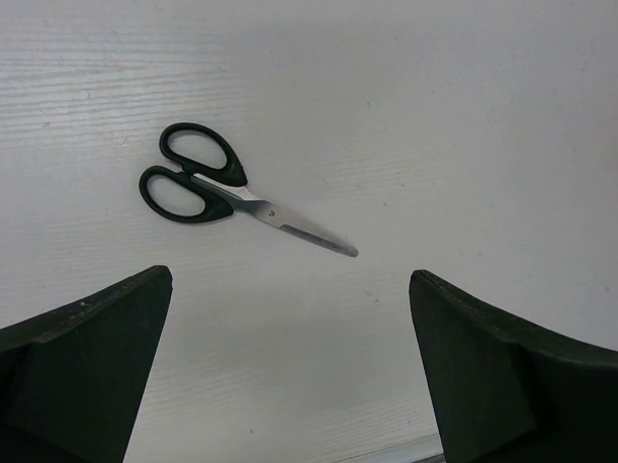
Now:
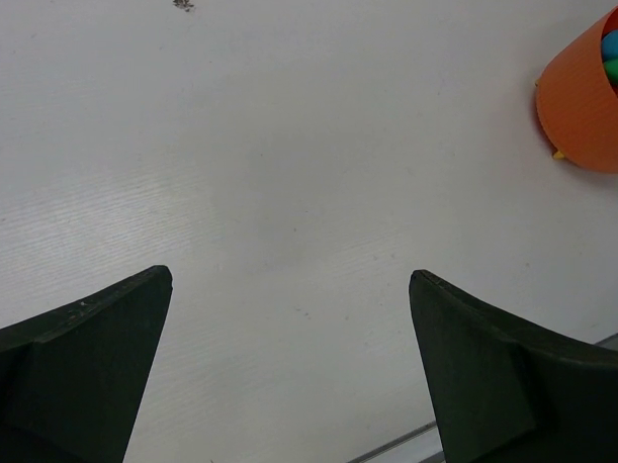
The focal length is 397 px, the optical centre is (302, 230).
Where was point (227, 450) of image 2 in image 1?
[267, 425]
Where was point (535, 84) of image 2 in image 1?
out of view
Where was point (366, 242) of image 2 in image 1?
[457, 235]
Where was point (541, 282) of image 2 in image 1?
[614, 312]
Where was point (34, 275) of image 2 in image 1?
[81, 202]
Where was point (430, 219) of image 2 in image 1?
[529, 223]
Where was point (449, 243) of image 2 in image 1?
[540, 253]
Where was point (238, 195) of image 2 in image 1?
[332, 151]
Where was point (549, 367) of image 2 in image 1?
on the gripper
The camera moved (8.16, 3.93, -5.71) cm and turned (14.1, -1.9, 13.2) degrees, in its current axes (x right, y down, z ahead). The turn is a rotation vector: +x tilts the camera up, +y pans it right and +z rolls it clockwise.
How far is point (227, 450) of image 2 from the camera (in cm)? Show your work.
Same point in image 1: (267, 425)
Lens distortion: small
Corrected for the turn = (267, 425) rotated by (-14.1, 1.9, -13.2) degrees = (341, 567)
Disparity in y = 567 − 450 = 117 px
Pixels from centre = 567 − 230 = 337 px
Depth = (focal length × move down − pixels from centre × move ahead) / disparity = (397 × 3.93 − 337 × (-5.71)) / 117 = (1560.21 − (-1924.27)) / 117 = 3484.48 / 117 = 29.8 cm
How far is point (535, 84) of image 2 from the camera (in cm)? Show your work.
Same point in image 1: out of view, so can't triangulate
Depth ≈ 43.1 cm
